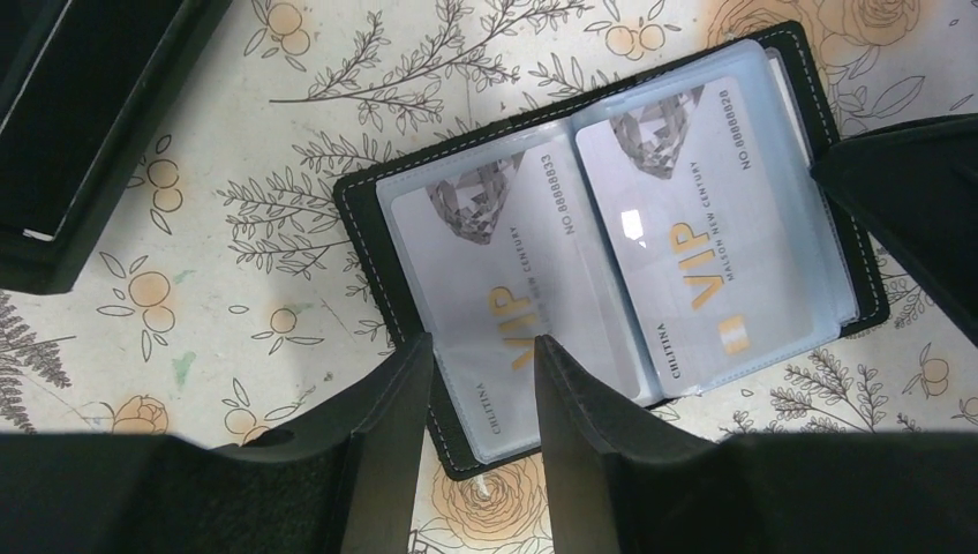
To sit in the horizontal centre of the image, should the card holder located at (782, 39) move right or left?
Left

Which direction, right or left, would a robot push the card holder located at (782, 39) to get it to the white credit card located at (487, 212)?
Left

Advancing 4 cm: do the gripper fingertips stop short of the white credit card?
No

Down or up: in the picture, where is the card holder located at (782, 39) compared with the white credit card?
Up

